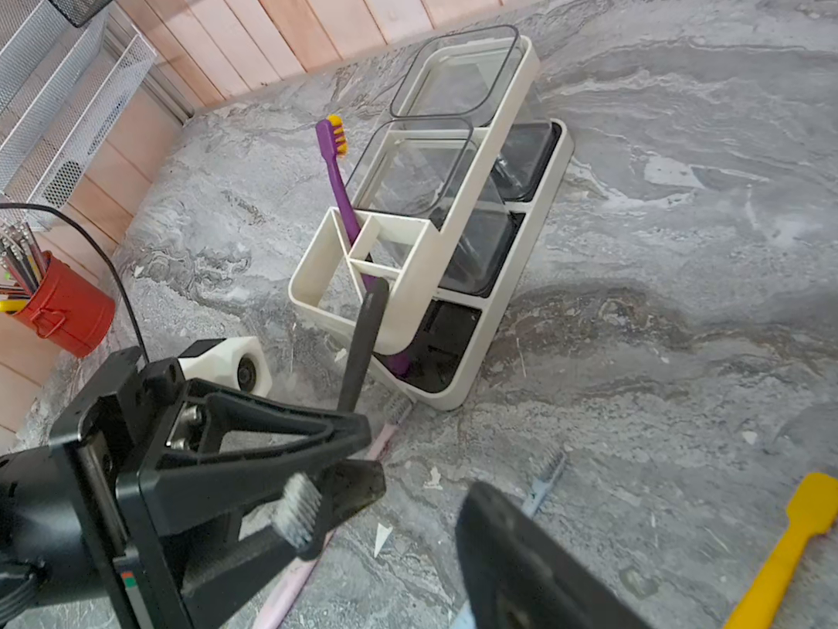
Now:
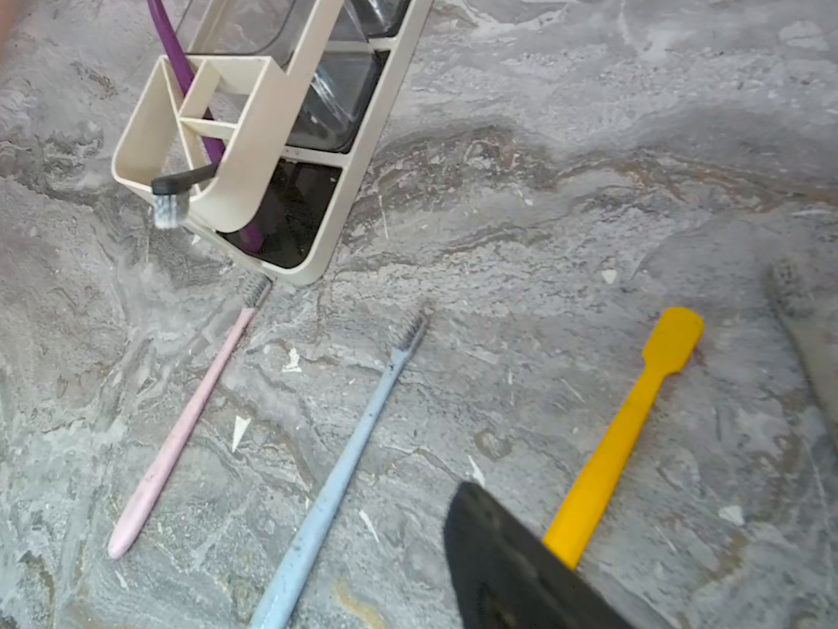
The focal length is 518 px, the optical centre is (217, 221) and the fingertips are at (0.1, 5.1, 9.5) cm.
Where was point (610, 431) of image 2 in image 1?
[756, 583]
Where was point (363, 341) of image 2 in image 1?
[504, 469]
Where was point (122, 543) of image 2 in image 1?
out of view
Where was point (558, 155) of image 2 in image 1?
[692, 321]
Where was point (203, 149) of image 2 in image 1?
[362, 283]
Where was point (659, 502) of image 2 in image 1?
out of view
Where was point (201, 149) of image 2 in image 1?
[361, 283]
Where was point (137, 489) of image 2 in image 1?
[282, 580]
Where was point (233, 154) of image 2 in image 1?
[398, 293]
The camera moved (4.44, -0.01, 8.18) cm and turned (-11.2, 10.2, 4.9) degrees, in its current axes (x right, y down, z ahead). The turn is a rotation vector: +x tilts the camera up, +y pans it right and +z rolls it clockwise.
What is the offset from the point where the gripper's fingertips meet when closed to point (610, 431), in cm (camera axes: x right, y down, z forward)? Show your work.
Same point in image 1: (756, 583)
Lens distortion: small, but non-square pixels can throw off triangulation
Estimated depth ~ 20.0 cm
Right of the camera ~ 15.3 cm
Down from the camera ~ 7.6 cm
From the fingertips = (right, down, depth) - fingertips = (15.3, 7.6, 20.0) - (0.1, 5.1, 9.5) = (15.2, 2.5, 10.5) cm
If I closed now, would that point be between the fingertips? no
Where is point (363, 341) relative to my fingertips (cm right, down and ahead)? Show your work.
Same point in image 1: (504, 469)
Lens distortion: small
Without the rotation = (504, 469) rotated by (11.2, -10.2, -4.9) degrees = (393, 323)
Disparity in x = 393 - 363 = 30 px
Pixels from centre = 393 - 217 = 176 px
Depth = (focal length * move right - pixels from centre * move ahead) / disparity = (518 * 4.44 - 176 * 8.18) / 30 = (2299.92 - 1439.68) / 30 = 860.24 / 30 = 28.7 cm
Right of the camera ~ 8.1 cm
Down from the camera ~ 6.2 cm
From the fingertips = (right, down, depth) - fingertips = (8.1, 6.2, 28.7) - (0.1, 5.1, 9.5) = (8.0, 1.1, 19.2) cm
If I closed now, would that point be between the fingertips? no
